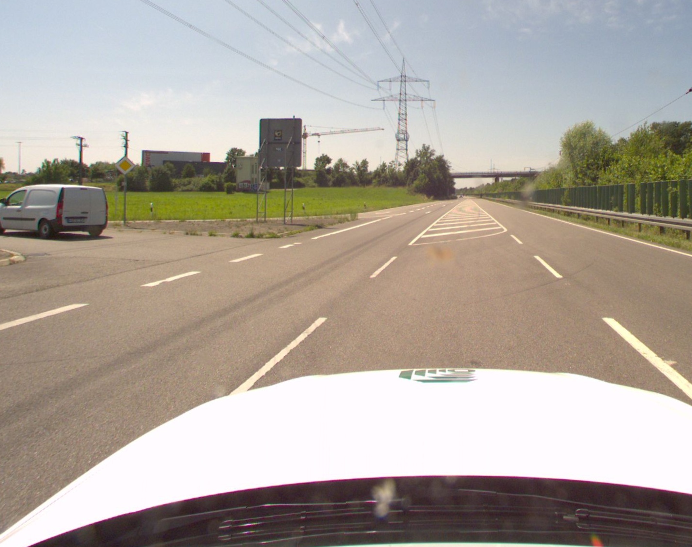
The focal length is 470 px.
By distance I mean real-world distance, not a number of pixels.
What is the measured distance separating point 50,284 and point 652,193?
57.5 ft

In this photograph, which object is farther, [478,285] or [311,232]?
[311,232]

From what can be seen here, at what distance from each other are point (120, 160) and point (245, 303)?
16868 millimetres

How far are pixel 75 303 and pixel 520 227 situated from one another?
55.6 feet

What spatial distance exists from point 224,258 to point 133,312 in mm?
5590

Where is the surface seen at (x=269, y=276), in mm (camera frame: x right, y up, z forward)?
(-1410, -3, 9745)

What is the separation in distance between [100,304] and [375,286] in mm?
4028

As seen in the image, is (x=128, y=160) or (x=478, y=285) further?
(x=128, y=160)

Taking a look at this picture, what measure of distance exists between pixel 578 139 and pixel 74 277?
112 ft

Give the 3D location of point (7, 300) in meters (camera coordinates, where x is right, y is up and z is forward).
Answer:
(-4.94, -0.30, 8.25)

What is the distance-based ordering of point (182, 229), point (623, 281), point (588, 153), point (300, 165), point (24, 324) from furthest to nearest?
point (588, 153)
point (300, 165)
point (182, 229)
point (623, 281)
point (24, 324)

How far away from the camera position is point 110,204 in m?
17.8

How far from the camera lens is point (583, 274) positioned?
8242 mm

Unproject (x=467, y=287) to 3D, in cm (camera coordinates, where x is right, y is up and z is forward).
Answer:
(204, -24, 765)

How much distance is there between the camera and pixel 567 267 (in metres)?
9.07

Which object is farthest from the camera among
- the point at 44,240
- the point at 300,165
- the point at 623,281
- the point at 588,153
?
the point at 588,153

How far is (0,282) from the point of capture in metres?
9.80

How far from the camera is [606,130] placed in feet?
112

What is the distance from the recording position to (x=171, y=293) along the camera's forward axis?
8455 mm

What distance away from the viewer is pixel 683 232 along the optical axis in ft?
43.6

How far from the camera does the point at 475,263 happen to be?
10254 millimetres

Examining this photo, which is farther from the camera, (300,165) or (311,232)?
(300,165)

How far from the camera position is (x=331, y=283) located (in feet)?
28.4
